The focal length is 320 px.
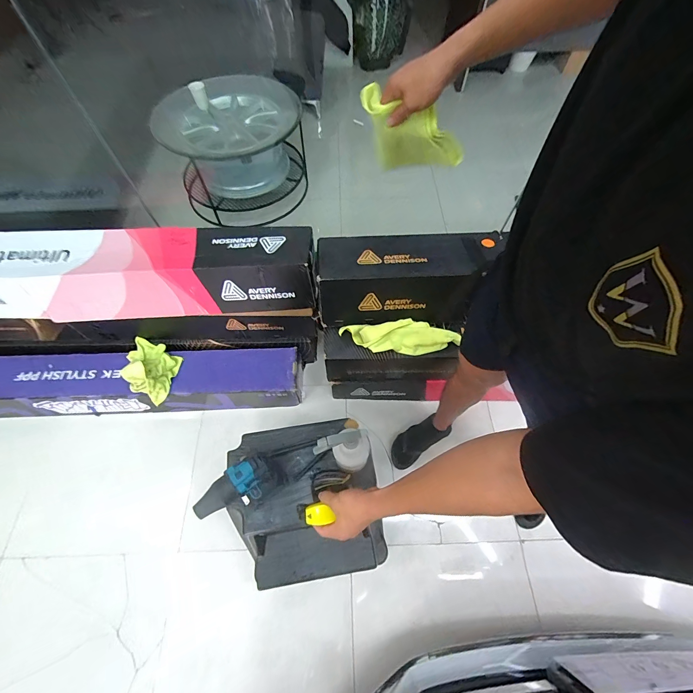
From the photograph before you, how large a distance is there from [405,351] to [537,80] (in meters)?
1.705

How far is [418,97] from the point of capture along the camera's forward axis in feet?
1.563

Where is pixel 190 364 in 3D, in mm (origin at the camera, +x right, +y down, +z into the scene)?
(-614, 70, 1241)

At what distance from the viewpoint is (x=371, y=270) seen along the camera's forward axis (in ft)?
3.114

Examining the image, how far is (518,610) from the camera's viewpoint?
1.021 metres

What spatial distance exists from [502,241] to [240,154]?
125.0 centimetres

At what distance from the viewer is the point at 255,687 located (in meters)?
0.965

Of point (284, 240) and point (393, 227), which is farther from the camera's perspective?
point (393, 227)

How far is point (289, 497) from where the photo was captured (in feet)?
2.703

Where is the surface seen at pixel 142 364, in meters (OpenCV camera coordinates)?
(-0.743, 0.065, 1.150)

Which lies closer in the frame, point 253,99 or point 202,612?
point 202,612

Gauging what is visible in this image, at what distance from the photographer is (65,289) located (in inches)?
38.43

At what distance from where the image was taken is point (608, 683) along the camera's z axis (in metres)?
0.589

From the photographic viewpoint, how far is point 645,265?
0.625 feet

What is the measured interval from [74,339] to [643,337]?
1.629 meters

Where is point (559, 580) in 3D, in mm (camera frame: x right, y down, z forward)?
(685, 753, 1014)

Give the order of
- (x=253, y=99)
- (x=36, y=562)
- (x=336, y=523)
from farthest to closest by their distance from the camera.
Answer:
(x=253, y=99) > (x=36, y=562) > (x=336, y=523)

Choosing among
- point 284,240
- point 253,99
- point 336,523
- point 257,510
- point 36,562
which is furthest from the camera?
point 253,99

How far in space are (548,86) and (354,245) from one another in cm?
159.4

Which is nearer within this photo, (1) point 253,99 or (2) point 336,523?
(2) point 336,523

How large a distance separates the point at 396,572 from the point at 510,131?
2211mm

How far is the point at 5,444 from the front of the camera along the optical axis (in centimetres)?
141.4

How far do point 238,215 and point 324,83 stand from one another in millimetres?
1112
